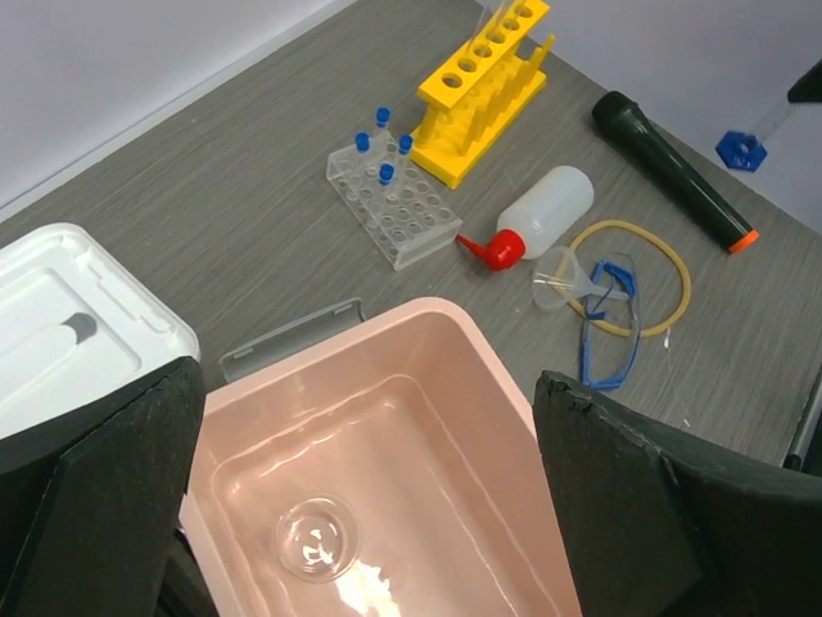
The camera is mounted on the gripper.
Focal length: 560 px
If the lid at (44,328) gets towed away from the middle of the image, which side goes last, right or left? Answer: right
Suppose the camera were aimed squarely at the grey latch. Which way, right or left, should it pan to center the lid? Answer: left
